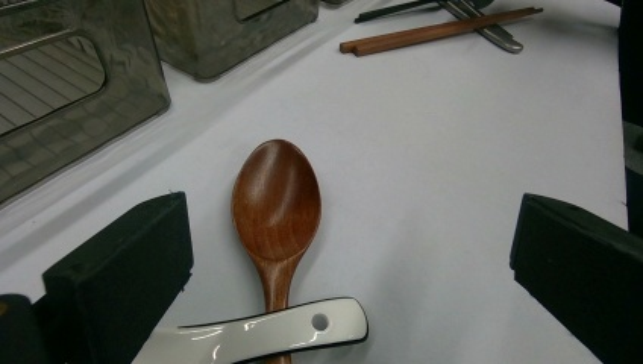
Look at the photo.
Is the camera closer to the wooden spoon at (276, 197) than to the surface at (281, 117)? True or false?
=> true
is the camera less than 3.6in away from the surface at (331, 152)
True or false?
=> false
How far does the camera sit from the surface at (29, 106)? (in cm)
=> 18.9
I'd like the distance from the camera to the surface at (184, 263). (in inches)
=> 3.3
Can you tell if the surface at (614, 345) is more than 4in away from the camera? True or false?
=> false
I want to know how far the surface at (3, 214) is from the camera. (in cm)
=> 15.0
